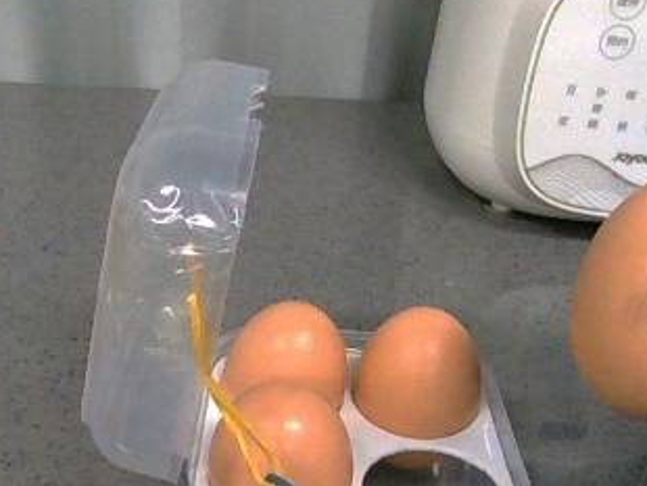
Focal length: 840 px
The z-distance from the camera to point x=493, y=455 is 267 millimeters.
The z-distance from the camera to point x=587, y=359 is 223 millimeters.
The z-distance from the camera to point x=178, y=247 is 167 millimeters.
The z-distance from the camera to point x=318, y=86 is 735 millimeters.
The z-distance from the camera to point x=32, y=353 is 343 millimeters.
